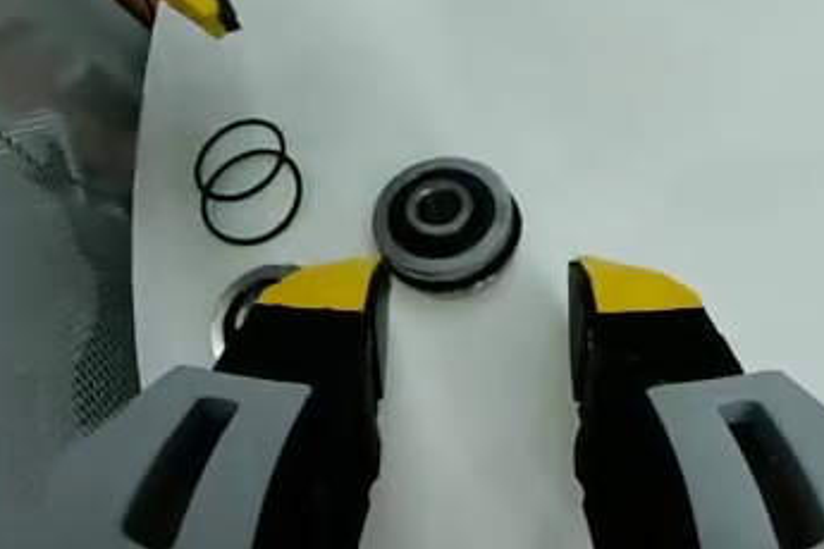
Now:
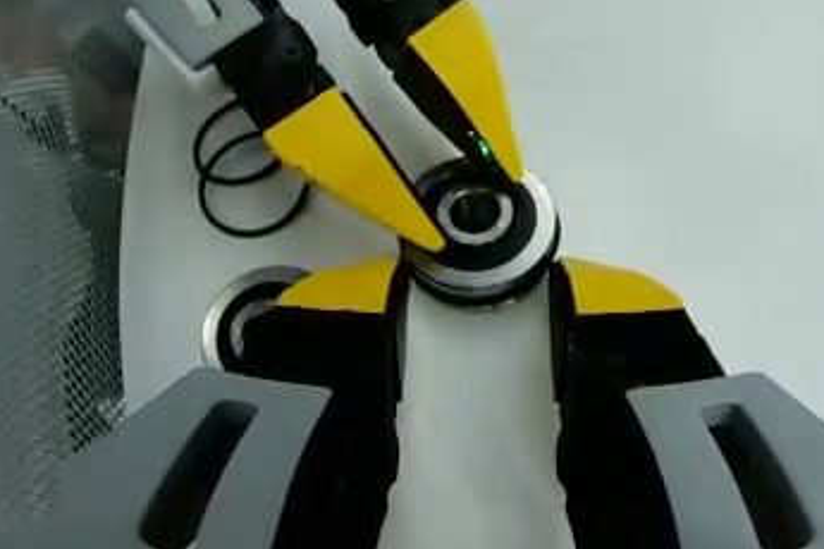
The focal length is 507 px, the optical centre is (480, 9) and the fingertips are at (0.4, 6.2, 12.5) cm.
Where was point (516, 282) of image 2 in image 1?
[483, 267]
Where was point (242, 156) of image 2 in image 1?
[240, 173]
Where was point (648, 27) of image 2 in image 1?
[614, 24]
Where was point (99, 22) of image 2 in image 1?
[96, 59]
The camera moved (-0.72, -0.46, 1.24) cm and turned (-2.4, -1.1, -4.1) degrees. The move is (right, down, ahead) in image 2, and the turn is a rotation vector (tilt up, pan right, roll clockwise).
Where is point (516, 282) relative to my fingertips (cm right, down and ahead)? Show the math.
In image 1: (483, 267)
Lens distortion: too large to triangulate
Depth by eye ~ 11.1 cm
Right of the camera ~ 0.9 cm
Down from the camera ~ 6.7 cm
From the fingertips = (right, down, depth) - fingertips = (0.9, 6.7, 11.1) - (0.4, 6.2, 12.5) = (0.5, 0.5, -1.4) cm
Would closing now pinch that exact spot? yes
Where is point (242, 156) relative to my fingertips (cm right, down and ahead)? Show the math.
In image 1: (240, 173)
Lens distortion: too large to triangulate
Depth by eye ~ 16.5 cm
Right of the camera ~ -8.7 cm
Down from the camera ~ 5.4 cm
From the fingertips = (right, down, depth) - fingertips = (-8.7, 5.4, 16.5) - (0.4, 6.2, 12.5) = (-9.1, -0.8, 4.0) cm
Would closing now pinch that exact spot? no
